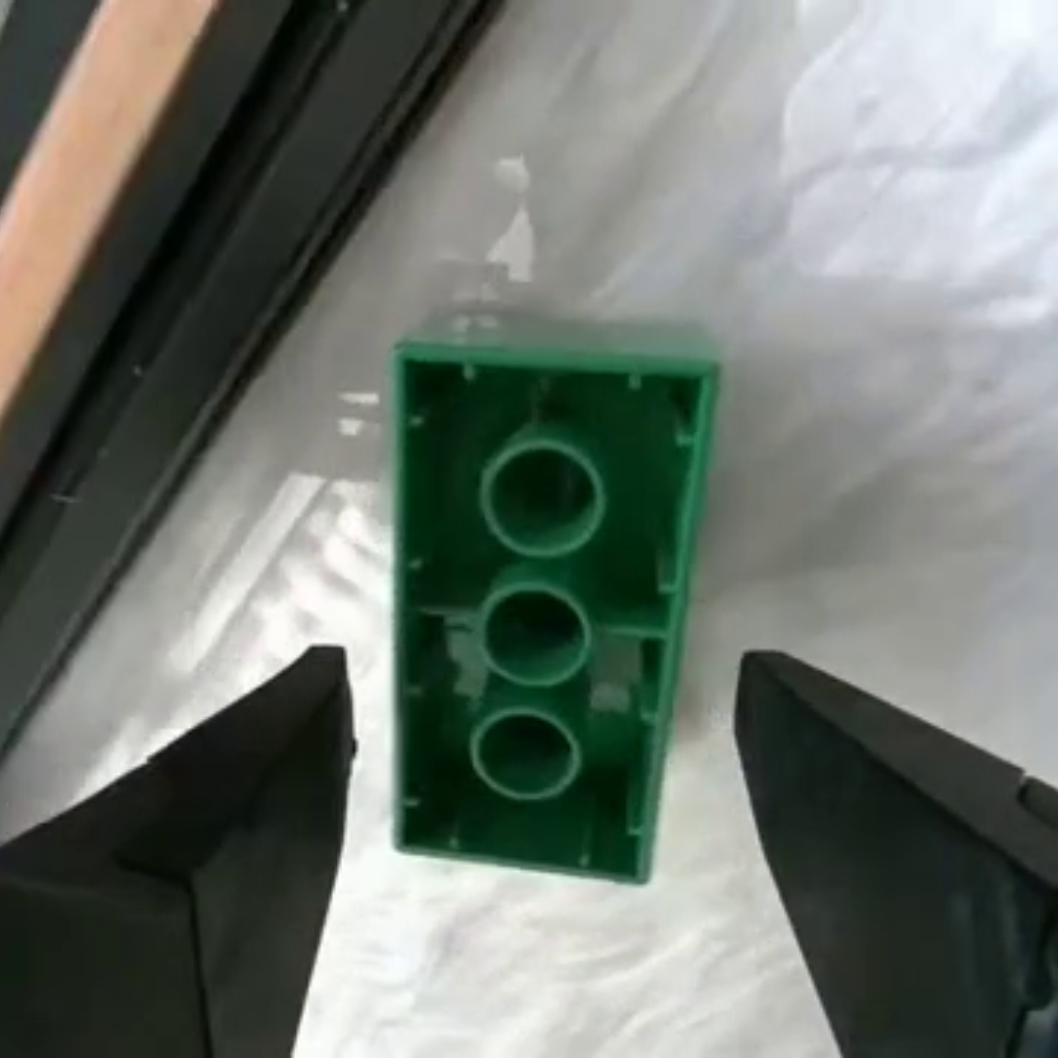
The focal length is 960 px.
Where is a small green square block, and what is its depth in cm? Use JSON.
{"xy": [553, 409], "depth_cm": 10.7}
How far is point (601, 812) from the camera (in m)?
0.120
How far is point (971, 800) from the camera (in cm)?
6.9
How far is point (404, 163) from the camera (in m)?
0.114
